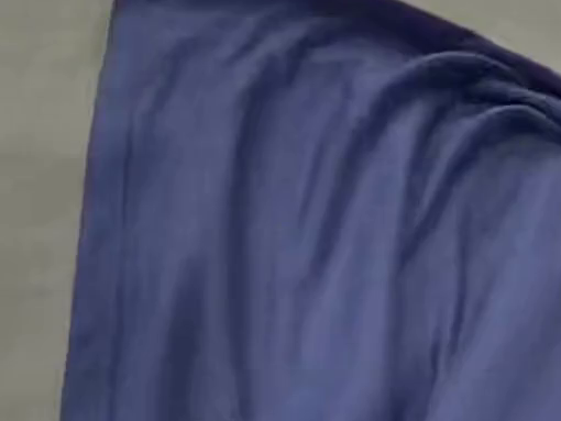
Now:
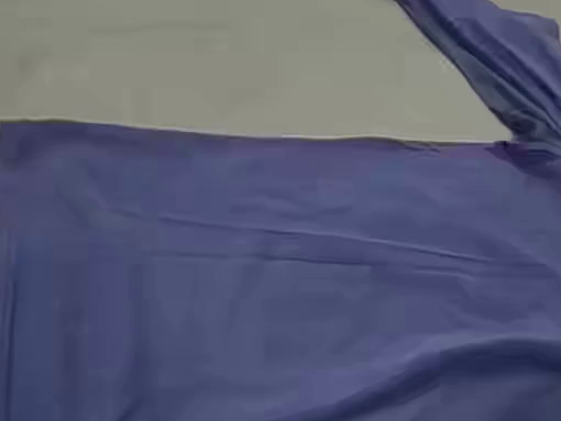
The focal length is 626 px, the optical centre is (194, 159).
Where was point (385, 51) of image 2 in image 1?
out of view
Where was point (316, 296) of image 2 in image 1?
[472, 218]
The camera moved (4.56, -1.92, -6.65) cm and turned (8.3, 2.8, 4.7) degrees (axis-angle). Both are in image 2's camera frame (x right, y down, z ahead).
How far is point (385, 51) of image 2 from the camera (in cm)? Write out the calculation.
In image 1: out of view, so can't triangulate
Estimated depth ≈ 51.5 cm
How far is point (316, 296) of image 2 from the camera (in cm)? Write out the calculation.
In image 1: (472, 218)
Lens distortion: too large to triangulate
Estimated depth ≈ 31.5 cm
